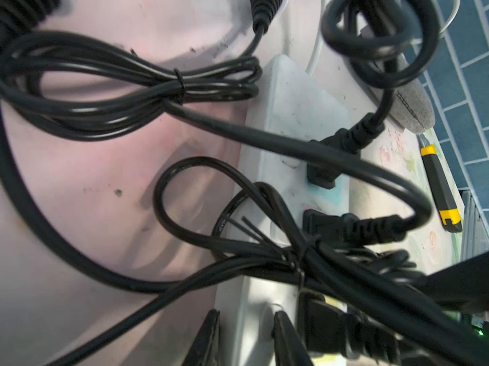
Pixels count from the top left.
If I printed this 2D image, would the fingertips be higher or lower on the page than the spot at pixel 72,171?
In the 2D image, the fingertips appear lower than the spot at pixel 72,171.

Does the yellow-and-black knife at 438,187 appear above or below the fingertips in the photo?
The yellow-and-black knife at 438,187 appears above the fingertips in the photo.

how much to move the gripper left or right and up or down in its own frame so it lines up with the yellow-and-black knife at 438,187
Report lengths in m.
It's 0.313 m to the right and 0.048 m down.

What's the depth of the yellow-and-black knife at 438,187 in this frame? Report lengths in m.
I'd say 0.328 m.

